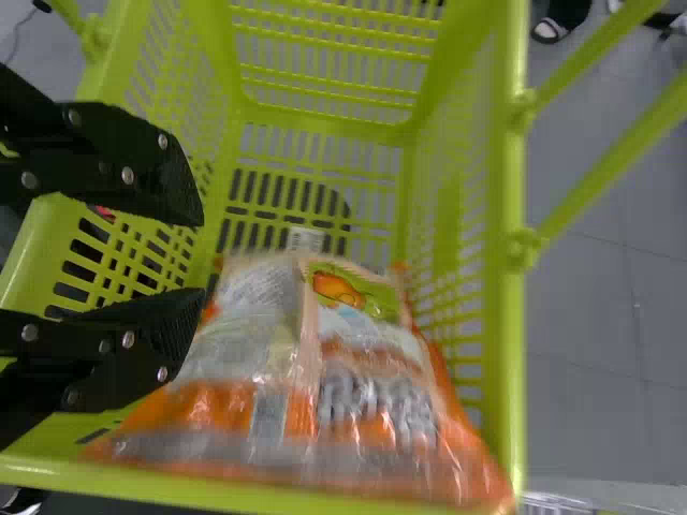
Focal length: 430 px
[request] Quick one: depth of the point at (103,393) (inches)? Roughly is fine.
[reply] ~5 in
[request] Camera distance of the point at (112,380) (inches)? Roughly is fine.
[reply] ~5 in
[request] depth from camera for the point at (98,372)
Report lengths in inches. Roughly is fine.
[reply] ~5 in
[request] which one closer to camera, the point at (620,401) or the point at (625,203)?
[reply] the point at (620,401)
